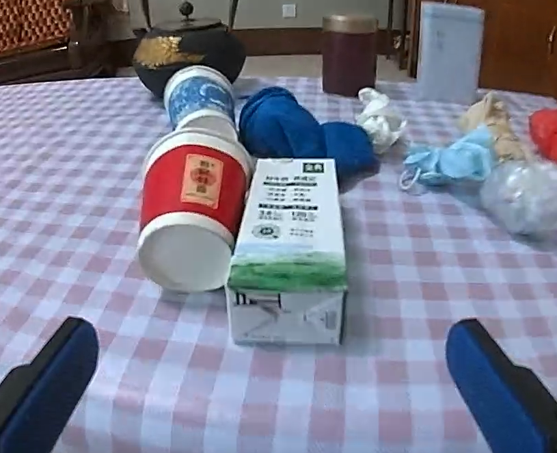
the point at 434,202 / the point at 62,20 distance (centimetres) ... 247.6
depth to the point at 2,273 (centimetres) ... 23.3
the point at 175,323 range from camera (centimetres) ... 20.9
